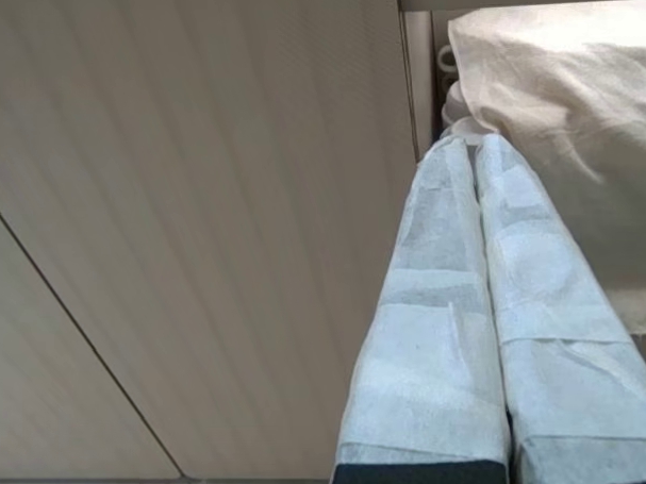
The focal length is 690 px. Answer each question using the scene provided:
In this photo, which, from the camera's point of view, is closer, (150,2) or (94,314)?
(150,2)

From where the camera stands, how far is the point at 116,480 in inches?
47.08

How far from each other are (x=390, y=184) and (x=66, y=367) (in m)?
0.528

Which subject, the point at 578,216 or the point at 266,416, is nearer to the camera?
the point at 578,216

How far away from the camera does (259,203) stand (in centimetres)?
65.5

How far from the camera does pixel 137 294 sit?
78.6cm

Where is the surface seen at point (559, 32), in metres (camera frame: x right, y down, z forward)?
(0.269, -0.240, 0.751)

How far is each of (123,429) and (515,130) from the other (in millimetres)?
691

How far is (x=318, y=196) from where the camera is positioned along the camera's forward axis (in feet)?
2.095

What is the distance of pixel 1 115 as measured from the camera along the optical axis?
0.617 meters

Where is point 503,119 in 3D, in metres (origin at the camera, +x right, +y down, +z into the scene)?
(0.193, -0.131, 0.717)

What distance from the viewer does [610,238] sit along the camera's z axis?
2.449ft

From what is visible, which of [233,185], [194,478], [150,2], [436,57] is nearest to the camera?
[150,2]

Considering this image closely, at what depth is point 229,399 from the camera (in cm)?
93.7

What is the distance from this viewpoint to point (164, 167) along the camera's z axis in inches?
25.02

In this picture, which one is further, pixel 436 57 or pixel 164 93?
pixel 436 57

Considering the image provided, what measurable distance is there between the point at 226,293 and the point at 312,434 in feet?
1.047

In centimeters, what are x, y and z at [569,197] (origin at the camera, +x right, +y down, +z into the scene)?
(27.0, -4.9, 73.0)

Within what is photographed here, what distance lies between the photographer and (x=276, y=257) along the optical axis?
711mm

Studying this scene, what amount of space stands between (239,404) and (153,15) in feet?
1.866

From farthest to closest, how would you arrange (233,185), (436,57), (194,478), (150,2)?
(194,478)
(436,57)
(233,185)
(150,2)

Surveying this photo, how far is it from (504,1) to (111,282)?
506 mm

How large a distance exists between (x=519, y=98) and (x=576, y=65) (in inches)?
2.83
